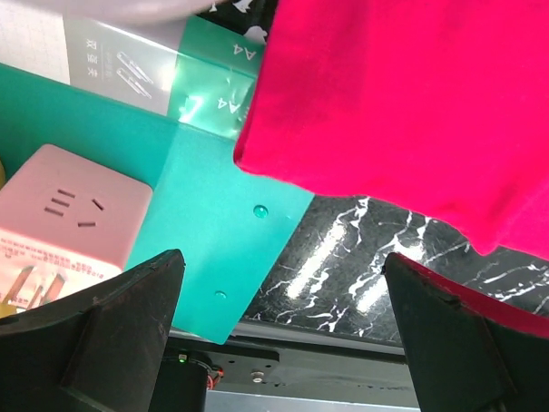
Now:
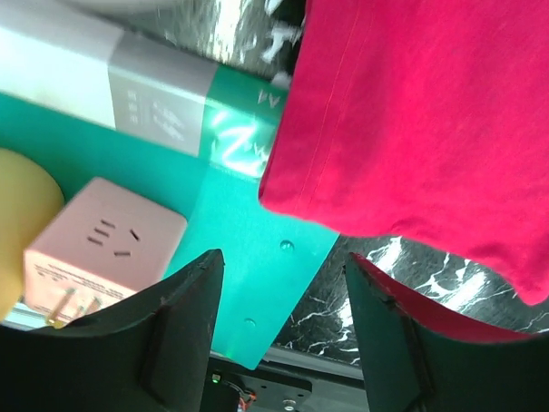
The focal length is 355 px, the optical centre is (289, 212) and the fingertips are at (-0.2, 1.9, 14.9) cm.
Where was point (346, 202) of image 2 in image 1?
[324, 160]
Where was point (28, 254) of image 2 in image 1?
out of view
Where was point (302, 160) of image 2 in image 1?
[282, 116]
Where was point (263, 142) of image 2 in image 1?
[239, 98]
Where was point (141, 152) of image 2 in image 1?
[100, 112]
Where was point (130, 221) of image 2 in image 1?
[91, 191]
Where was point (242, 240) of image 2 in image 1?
[213, 208]
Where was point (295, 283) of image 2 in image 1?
[267, 249]
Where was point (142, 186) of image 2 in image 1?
[101, 152]
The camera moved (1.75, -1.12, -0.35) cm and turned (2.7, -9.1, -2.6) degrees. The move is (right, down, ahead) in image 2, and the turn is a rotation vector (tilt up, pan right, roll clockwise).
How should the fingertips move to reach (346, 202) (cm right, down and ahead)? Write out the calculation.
Match in image 1: (324, 160)
Lens distortion: small
Without the rotation = (324, 160) rotated by (-2.7, 9.1, 2.6) degrees = (384, 179)
Shift in x = 384 - 346 = 38 px
Pixels from centre = 384 - 289 = 95 px
Depth = (focal length · move right - pixels from centre · move ahead) / shift = (355 · 1.75 - 95 · (-0.35)) / 38 = (621.25 - (-33.25)) / 38 = 654.5 / 38 = 17.2 cm
Right of the camera = (x - centre x) · depth / focal length = (346 - 289) · 17.2 / 355 = 2.8 cm
Down from the camera = (y - centre y) · depth / focal length = (202 - 212) · 17.2 / 355 = -0.5 cm
From the fingertips = (right, down, depth) - fingertips = (2.8, -0.5, 17.2) - (-0.2, 1.9, 14.9) = (3.0, -2.4, 2.3) cm
If I closed now, would that point be between the fingertips? no
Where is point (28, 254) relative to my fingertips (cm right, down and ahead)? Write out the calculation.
Match in image 1: out of view, so can't triangulate
Depth ≈ 16.0 cm
Right of the camera = (x - centre x) · depth / focal length = (28 - 289) · 16.0 / 355 = -11.8 cm
Down from the camera = (y - centre y) · depth / focal length = (254 - 212) · 16.0 / 355 = 1.9 cm
From the fingertips = (right, down, depth) - fingertips = (-11.8, 1.9, 16.0) - (-0.2, 1.9, 14.9) = (-11.6, 0.0, 1.1) cm
If I closed now, would that point be between the fingertips? no
